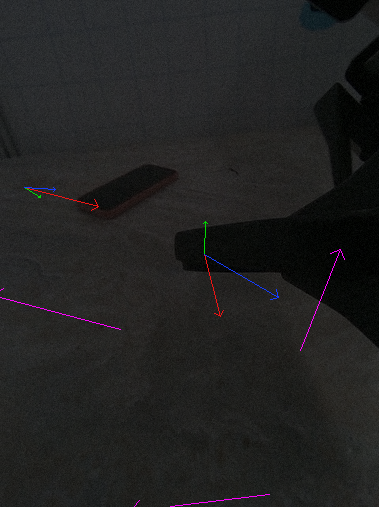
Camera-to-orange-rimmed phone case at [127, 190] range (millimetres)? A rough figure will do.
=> 435
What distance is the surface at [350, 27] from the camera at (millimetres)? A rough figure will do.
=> 595
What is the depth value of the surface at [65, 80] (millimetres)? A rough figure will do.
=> 614
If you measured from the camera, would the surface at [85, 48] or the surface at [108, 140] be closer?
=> surface at [85, 48]
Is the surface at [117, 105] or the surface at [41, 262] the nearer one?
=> surface at [41, 262]
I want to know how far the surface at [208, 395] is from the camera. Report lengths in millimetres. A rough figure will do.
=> 207
